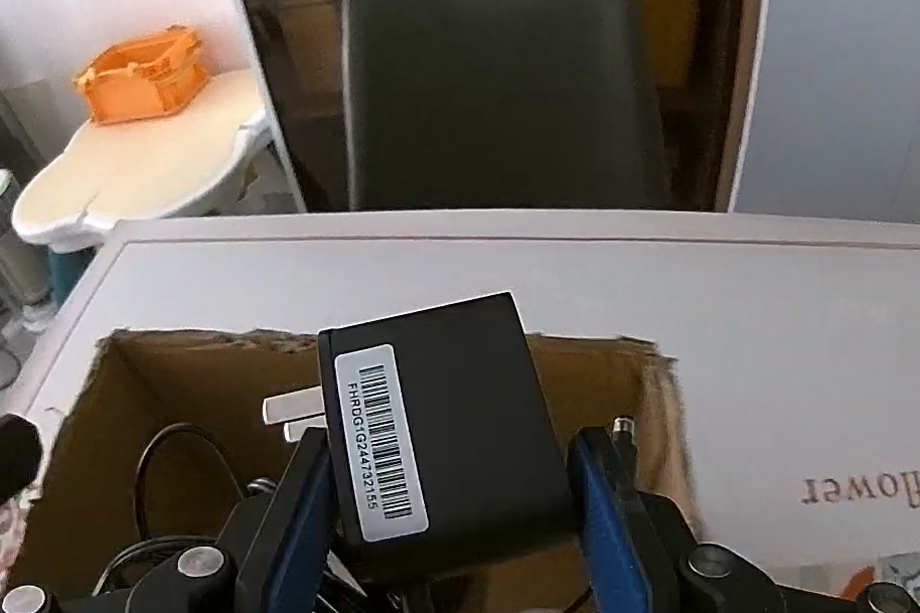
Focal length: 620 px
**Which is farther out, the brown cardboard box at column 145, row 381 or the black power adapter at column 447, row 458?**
brown cardboard box

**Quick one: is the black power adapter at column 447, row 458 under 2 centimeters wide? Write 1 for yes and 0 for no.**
0

